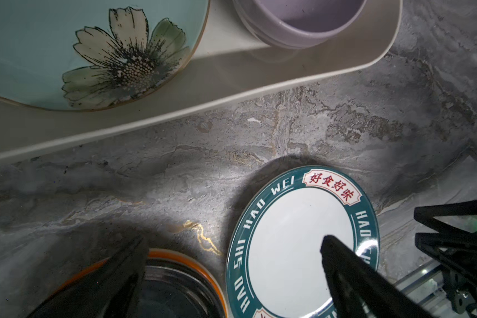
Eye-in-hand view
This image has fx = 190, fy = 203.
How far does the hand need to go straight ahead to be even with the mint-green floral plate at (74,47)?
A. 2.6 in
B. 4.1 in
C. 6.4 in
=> B
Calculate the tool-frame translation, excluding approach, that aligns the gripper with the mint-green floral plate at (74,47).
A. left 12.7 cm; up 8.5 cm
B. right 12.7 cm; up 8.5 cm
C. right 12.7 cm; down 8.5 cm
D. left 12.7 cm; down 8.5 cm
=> A
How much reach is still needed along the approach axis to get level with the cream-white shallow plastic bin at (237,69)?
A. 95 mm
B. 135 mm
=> B
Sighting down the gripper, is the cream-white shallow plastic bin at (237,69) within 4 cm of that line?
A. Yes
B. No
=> B
